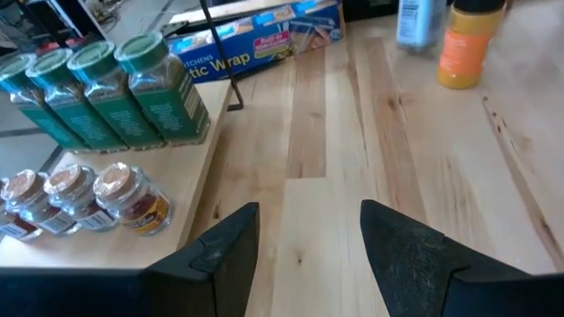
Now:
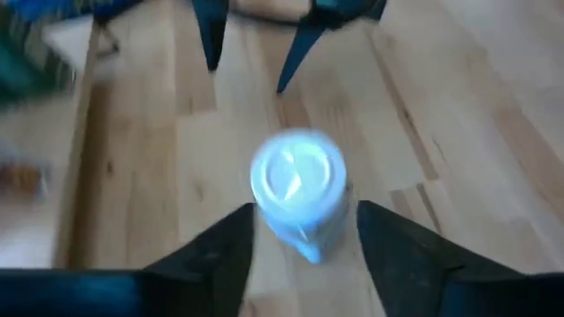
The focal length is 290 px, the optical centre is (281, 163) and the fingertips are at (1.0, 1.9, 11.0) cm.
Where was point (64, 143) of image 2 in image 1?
[191, 184]
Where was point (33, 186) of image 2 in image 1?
[162, 218]
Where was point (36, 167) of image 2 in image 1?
[168, 201]
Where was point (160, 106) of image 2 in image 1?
[272, 165]
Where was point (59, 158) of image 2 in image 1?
[184, 197]
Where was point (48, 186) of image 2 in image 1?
[171, 219]
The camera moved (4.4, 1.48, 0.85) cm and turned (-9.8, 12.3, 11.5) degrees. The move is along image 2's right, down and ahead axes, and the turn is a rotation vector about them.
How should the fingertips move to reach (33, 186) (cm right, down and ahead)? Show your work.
Same point in image 1: (162, 218)
Lens distortion: small
Corrected for the turn = (162, 218) rotated by (9.8, -12.3, -11.5) degrees = (96, 202)
Parallax in x = 96 − 33 = 63 px
Pixels from centre = 96 − 281 = -185 px
Depth = (focal length × move right − pixels from centre × move ahead) ÷ parallax = (290 × 4.4 − (-185) × 0.85) ÷ 63 = (1276 − (-157.25)) ÷ 63 = 1433.25 ÷ 63 = 22.8 cm
Right of the camera ≈ -19.7 cm
Down from the camera ≈ 1.8 cm
Offset = (right, down, depth) − fingertips = (-19.7, 1.8, 22.8) − (1.0, 1.9, 11.0) = (-20.7, -0.1, 11.8) cm
If I closed now, would that point be between the fingertips? no
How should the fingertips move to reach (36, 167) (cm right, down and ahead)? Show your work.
Same point in image 1: (168, 201)
Lens distortion: small
Corrected for the turn = (168, 201) rotated by (9.8, -12.3, -11.5) degrees = (97, 183)
Parallax in x = 97 − 36 = 61 px
Pixels from centre = 97 − 281 = -184 px
Depth = (focal length × move right − pixels from centre × move ahead) ÷ parallax = (290 × 4.4 − (-184) × 0.85) ÷ 61 = (1276 − (-156.4)) ÷ 61 = 1432.4 ÷ 61 = 23.5 cm
Right of the camera ≈ -20.1 cm
Down from the camera ≈ 0.3 cm
Offset = (right, down, depth) − fingertips = (-20.1, 0.3, 23.5) − (1.0, 1.9, 11.0) = (-21.1, -1.6, 12.5) cm
If I closed now, would that point be between the fingertips? no
